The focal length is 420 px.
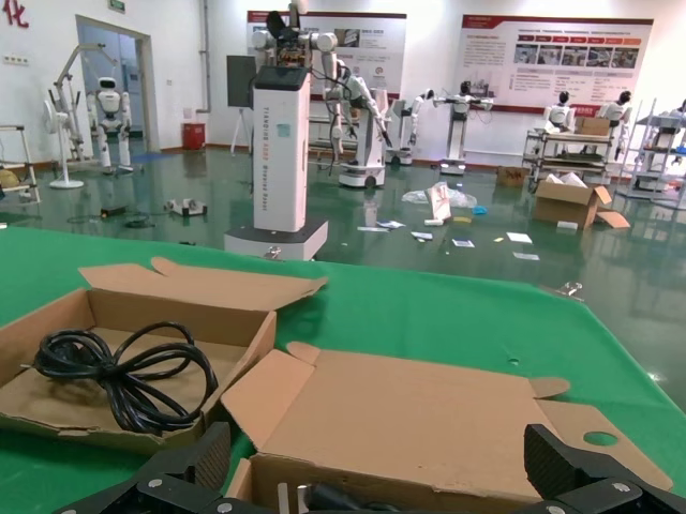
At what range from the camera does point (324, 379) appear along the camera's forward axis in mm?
431

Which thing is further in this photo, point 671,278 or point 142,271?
point 671,278

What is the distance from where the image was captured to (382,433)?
0.341 m

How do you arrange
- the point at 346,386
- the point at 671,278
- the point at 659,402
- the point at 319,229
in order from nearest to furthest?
1. the point at 346,386
2. the point at 659,402
3. the point at 319,229
4. the point at 671,278

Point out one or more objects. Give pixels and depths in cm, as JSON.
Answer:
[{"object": "plug", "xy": [322, 497], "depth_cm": 26.0}]

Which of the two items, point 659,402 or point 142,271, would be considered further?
point 142,271

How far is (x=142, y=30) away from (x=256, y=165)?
4987 millimetres

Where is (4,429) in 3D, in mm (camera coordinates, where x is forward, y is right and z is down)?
(363, -297, 149)

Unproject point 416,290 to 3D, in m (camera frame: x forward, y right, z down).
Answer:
(0.705, 0.119, 0.052)

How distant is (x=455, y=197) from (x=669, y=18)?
162.55 inches

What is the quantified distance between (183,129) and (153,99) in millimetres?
703

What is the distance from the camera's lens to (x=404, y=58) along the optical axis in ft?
21.326

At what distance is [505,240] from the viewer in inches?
148.62

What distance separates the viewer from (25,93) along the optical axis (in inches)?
185.77

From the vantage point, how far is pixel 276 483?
285mm

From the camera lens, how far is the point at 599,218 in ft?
15.356

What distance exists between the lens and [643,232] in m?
4.282

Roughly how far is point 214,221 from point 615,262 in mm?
3454
